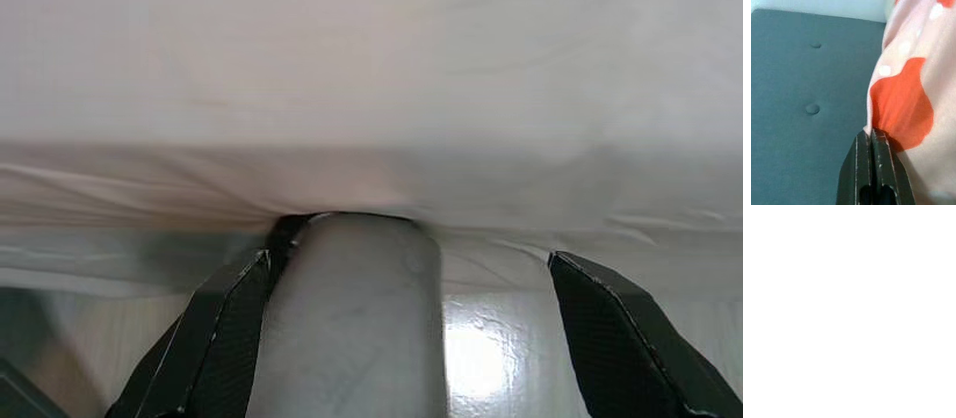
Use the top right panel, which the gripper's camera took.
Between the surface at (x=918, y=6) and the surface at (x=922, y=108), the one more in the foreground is the surface at (x=922, y=108).
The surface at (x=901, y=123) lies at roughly 9.1cm from the camera.
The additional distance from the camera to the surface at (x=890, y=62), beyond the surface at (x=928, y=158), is 3.5cm.
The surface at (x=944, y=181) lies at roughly 8.1cm from the camera.
